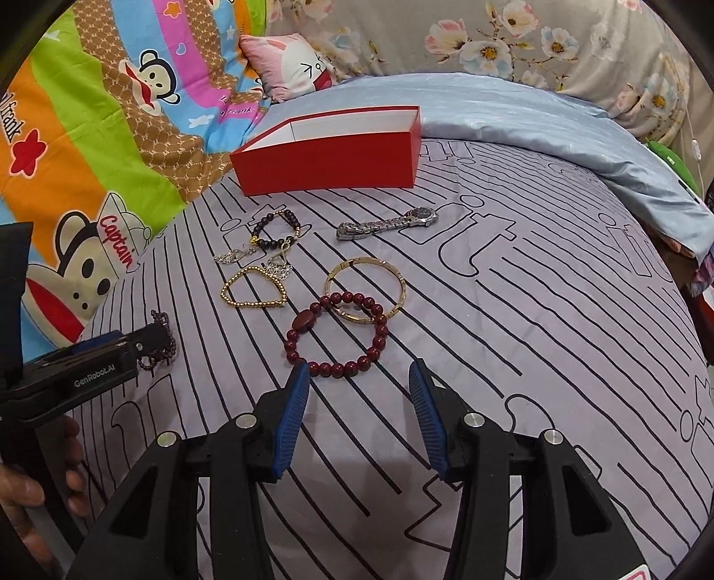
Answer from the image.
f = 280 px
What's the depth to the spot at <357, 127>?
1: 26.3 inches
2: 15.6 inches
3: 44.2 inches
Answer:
2
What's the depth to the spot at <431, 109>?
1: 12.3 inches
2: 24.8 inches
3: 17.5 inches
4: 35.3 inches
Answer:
3
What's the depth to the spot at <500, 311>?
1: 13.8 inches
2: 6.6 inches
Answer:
2
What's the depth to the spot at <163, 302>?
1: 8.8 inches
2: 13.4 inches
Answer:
1
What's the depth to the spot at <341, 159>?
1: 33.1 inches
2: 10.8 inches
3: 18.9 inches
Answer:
2
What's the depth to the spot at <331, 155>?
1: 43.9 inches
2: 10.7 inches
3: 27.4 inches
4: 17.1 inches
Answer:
2
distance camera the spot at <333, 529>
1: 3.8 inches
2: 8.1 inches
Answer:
1
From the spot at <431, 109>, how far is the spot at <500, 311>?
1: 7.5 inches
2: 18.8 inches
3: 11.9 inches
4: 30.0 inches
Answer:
2
